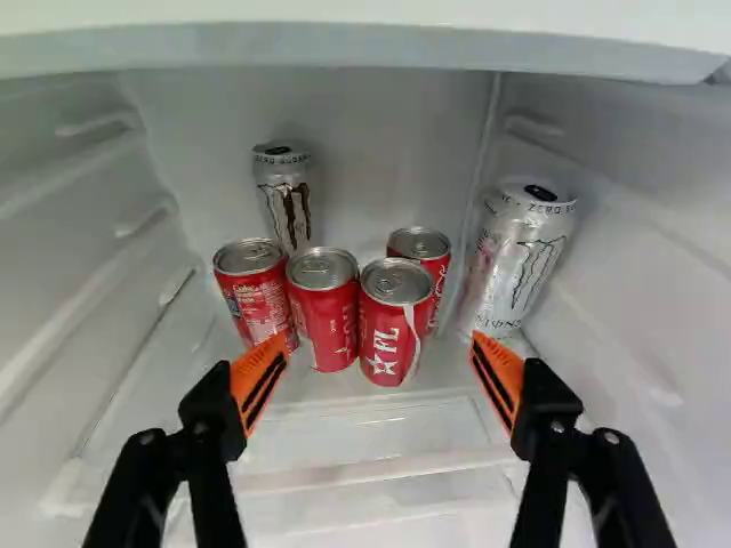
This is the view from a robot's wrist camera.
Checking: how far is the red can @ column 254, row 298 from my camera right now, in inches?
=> About 8.3 in.
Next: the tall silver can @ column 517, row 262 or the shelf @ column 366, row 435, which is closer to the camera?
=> The tall silver can.
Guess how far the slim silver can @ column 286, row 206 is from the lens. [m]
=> About 0.268 m.
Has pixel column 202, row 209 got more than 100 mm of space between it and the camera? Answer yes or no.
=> Yes.
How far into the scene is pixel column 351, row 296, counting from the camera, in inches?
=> About 8.1 in.
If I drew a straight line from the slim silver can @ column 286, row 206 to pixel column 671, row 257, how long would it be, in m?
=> About 0.290 m.
